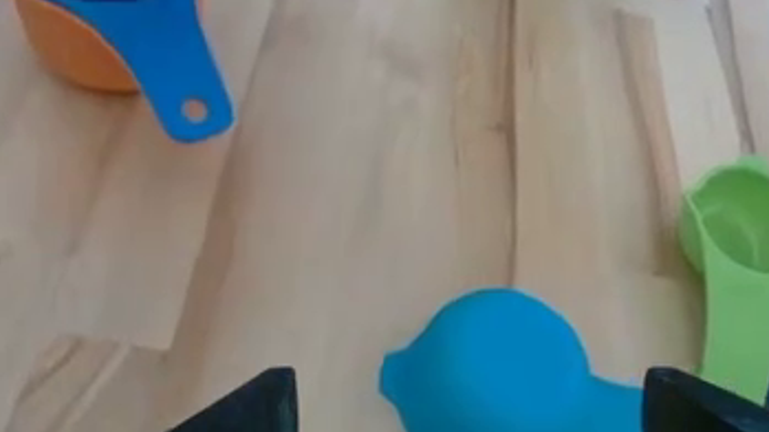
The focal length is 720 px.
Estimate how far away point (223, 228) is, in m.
0.309
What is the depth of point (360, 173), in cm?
34.2
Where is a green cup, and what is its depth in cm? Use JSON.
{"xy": [743, 221], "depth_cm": 35.4}
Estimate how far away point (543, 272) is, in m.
0.335
